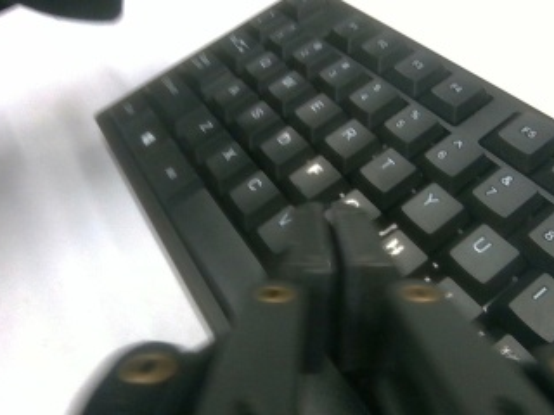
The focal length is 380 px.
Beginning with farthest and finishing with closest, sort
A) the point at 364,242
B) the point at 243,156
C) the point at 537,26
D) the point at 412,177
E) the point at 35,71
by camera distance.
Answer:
1. the point at 35,71
2. the point at 537,26
3. the point at 243,156
4. the point at 412,177
5. the point at 364,242

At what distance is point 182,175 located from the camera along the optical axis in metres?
0.14

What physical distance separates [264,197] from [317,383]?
6.3 cm

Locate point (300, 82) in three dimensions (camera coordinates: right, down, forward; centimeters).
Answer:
(1.0, -5.0, 15.0)

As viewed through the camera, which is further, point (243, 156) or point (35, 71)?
point (35, 71)

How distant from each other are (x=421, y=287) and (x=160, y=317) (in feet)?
0.32

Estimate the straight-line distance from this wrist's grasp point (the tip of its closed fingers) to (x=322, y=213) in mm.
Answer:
17

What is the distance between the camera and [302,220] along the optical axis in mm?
91

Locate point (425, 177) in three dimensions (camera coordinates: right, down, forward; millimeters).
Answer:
(48, -10, 120)

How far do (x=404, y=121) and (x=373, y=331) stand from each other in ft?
0.26

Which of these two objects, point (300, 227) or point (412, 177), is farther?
point (412, 177)

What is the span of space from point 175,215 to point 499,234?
103 mm

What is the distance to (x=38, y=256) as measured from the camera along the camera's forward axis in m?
0.16

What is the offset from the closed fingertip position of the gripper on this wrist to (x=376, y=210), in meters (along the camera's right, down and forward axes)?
(0.017, -0.006, 0.002)

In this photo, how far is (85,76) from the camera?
22.0 centimetres

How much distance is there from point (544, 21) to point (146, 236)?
20.5cm

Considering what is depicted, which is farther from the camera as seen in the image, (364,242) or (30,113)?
(30,113)

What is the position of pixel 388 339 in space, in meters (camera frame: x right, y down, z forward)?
(0.020, 0.024, 0.067)

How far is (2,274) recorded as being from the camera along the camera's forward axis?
0.16 meters

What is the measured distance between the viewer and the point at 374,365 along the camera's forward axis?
0.248ft

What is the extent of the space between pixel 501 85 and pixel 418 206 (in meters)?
0.09

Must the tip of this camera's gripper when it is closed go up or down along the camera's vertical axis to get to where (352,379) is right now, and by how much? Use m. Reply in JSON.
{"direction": "down", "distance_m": 0.030}

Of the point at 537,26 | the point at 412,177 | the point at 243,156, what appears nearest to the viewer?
the point at 412,177

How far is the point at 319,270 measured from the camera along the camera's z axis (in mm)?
71

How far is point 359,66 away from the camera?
14.9 cm

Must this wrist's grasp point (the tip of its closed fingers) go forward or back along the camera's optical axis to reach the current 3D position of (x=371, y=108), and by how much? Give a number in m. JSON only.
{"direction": "forward", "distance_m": 0.022}

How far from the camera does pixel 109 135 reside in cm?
16.7
